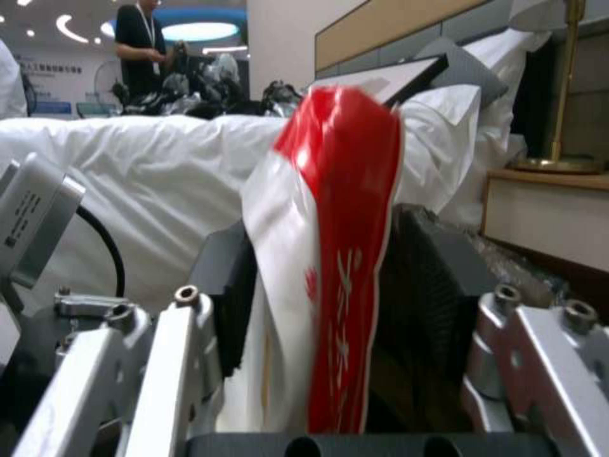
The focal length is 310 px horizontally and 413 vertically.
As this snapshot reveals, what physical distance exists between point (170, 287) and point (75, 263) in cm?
15.7

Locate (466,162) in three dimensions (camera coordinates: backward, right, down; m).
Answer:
(-0.811, 0.426, -0.128)

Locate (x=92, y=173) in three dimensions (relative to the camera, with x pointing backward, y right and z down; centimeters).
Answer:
(-53.2, -36.5, -7.0)

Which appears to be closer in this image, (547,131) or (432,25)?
(547,131)

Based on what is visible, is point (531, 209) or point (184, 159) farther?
point (531, 209)

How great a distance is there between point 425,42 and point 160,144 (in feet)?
4.64

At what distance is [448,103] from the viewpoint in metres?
0.81

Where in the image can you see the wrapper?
(335,223)

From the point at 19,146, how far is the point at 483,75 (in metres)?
1.18

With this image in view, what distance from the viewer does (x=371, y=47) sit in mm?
1897

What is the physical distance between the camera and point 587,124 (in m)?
1.02

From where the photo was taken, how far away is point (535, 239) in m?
0.89

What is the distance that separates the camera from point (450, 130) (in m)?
0.80

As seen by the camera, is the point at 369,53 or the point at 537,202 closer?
the point at 537,202

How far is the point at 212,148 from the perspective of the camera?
23.94 inches

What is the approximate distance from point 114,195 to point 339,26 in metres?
2.01

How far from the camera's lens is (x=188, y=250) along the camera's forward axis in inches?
23.30

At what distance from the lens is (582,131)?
40.86 inches
